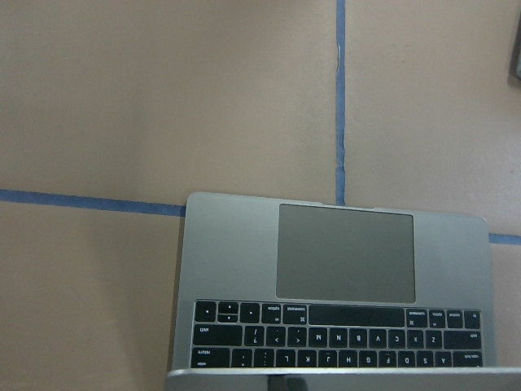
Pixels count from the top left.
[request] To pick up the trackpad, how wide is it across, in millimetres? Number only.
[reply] 85
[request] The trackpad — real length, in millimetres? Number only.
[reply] 136
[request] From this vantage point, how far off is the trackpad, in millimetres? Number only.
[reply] 357
